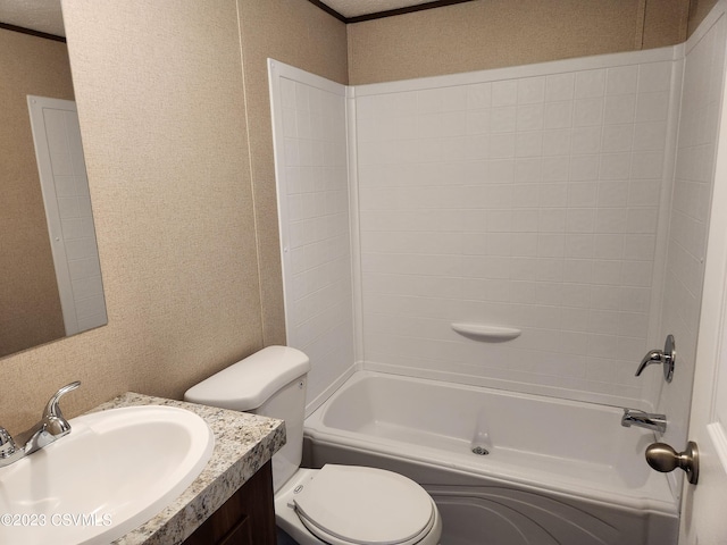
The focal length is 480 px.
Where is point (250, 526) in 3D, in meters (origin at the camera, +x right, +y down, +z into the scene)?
(-0.26, 0.58, 1.10)

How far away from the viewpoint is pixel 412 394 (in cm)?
265

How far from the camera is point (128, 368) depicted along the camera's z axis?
4.50 ft

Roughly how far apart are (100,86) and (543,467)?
2.34 meters

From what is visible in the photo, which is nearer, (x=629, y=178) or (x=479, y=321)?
(x=629, y=178)

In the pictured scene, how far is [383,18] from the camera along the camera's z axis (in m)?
2.39

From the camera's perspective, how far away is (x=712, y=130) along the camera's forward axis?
1.42 meters

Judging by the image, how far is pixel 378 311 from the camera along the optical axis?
2.72m

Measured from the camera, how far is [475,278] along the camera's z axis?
246 cm

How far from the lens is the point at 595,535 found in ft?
5.53

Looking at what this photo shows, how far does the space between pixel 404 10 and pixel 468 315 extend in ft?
5.04

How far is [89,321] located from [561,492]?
5.28ft

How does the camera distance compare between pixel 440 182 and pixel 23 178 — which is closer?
pixel 23 178

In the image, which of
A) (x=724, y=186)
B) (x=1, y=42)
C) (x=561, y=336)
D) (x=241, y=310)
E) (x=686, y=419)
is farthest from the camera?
(x=561, y=336)

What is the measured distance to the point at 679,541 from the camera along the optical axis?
0.97 meters

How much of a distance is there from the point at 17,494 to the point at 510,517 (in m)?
1.59

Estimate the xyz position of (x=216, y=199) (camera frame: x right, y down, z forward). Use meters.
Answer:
(-0.50, -0.25, 1.66)

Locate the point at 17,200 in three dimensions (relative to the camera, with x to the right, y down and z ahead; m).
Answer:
(-0.78, -0.16, 1.09)

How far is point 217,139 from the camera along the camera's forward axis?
64.9 inches

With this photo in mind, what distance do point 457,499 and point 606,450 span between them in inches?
33.5

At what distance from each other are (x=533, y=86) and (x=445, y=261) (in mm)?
913

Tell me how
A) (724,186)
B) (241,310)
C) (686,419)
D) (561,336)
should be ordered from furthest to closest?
(561,336) → (241,310) → (686,419) → (724,186)

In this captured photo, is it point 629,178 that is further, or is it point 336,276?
point 336,276
